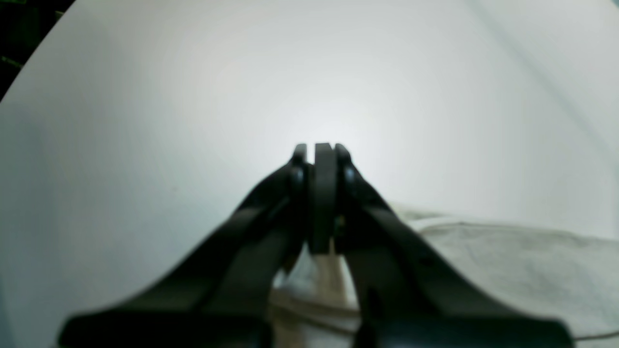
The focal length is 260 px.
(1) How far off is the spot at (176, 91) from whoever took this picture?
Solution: about 7.7 in
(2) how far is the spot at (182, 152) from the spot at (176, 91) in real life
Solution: about 2.0 in
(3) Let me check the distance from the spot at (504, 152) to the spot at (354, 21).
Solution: about 6.5 in
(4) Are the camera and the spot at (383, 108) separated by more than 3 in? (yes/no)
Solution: yes
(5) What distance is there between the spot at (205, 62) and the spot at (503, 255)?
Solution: about 10.1 in
